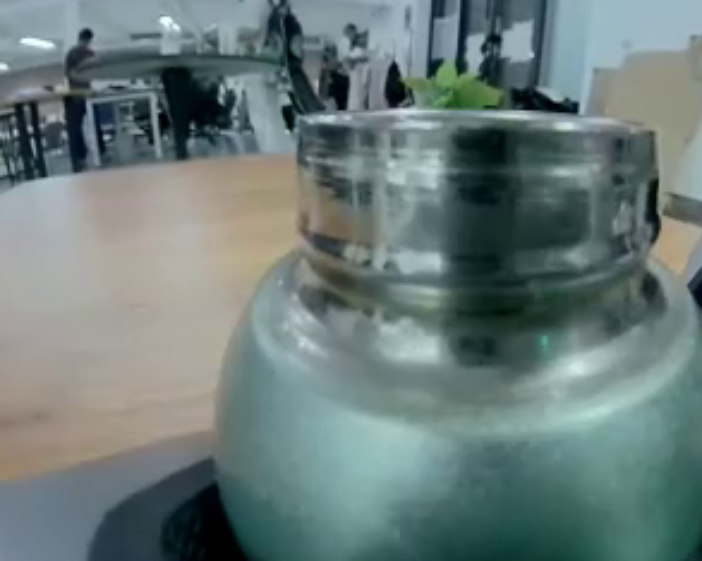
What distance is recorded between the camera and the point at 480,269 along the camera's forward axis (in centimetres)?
5.8

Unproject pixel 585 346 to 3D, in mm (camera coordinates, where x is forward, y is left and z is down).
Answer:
(56, -42, 13)

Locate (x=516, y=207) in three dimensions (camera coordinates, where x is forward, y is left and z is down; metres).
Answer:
(0.054, -0.026, -0.012)

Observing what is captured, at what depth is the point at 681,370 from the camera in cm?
5.1

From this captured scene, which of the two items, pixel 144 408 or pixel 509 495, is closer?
pixel 509 495

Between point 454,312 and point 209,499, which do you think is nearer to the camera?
point 454,312

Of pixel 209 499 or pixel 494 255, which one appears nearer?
pixel 494 255

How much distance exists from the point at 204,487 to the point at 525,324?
0.265 ft

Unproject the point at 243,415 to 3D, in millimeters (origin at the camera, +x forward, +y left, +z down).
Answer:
(79, 24, 29)

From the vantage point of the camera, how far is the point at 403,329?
0.066 m

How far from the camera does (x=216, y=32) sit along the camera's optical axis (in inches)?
56.35

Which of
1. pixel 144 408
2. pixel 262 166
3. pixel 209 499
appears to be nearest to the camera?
pixel 209 499

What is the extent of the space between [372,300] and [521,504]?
0.044m

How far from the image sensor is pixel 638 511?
0.144ft

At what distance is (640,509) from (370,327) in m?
0.059

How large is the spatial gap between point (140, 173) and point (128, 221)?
320mm

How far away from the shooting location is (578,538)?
4.5cm

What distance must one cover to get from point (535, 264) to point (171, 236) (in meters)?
0.363

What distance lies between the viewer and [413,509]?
0.179 feet

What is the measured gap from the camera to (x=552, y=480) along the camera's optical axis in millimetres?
48

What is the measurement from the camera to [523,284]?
0.057 meters

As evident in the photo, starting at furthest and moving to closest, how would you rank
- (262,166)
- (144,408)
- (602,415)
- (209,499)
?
(262,166), (144,408), (209,499), (602,415)

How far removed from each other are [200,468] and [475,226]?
0.285ft
